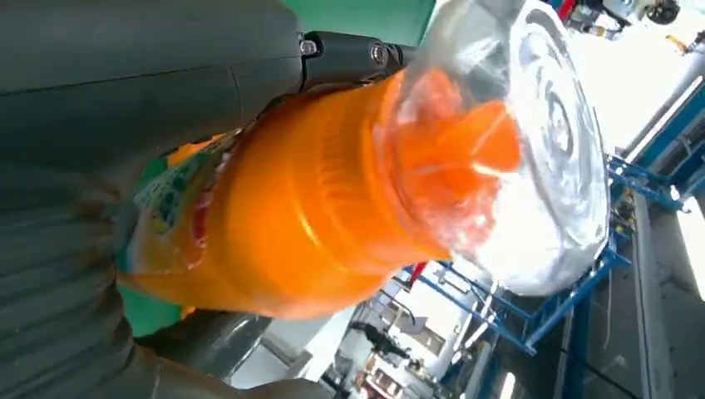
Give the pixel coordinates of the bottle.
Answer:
[332,191]

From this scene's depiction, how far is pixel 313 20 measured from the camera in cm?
46.2
